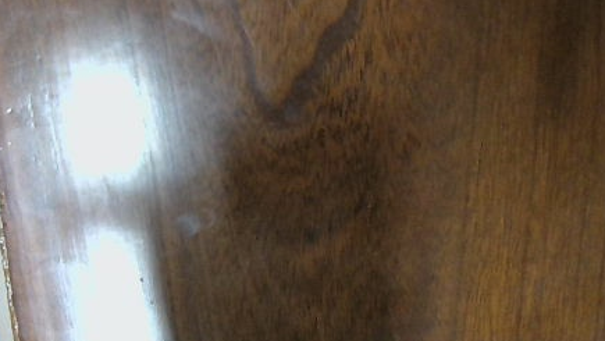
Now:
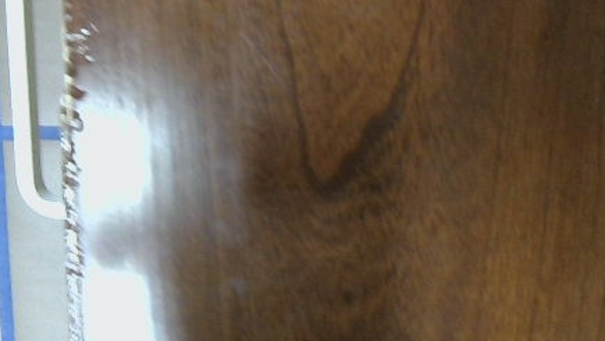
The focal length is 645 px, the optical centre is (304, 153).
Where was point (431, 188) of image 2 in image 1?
[401, 106]
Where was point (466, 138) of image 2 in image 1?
[439, 45]
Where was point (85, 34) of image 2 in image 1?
out of view
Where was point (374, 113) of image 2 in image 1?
[330, 21]
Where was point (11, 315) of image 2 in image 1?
out of view
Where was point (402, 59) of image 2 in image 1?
out of view
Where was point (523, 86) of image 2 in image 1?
out of view
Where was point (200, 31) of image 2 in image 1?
out of view
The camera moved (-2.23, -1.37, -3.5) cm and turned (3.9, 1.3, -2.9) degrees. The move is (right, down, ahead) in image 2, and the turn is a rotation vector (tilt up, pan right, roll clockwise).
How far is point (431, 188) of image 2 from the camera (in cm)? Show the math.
Same point in image 1: (401, 106)
Lens distortion: small
With the camera's turn undone = (401, 106) rotated by (-3.9, -1.3, 2.9) degrees = (387, 155)
Parallax in x = 387 - 431 = -44 px
Pixels from centre = 387 - 304 = 83 px
Depth = (focal length * move right - pixels from centre * move ahead) / parallax = (645 * (-2.23) - 83 * (-3.5)) / (-44) = (-1438.35 - (-290.5)) / (-44) = -1147.85 / (-44) = 26.1 cm
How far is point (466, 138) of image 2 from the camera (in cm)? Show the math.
Same point in image 1: (439, 45)
Lens distortion: small
With the camera's turn undone = (439, 45) rotated by (-3.9, -1.3, 2.9) degrees = (427, 97)
Parallax in y = 97 - 138 = -41 px
Pixels from centre = 97 - 153 = -56 px
Depth = (focal length * move down - pixels from centre * move ahead) / parallax = (645 * (-1.37) - (-56) * (-3.5)) / (-41) = (-883.65 - 196) / (-41) = -1079.65 / (-41) = 26.3 cm
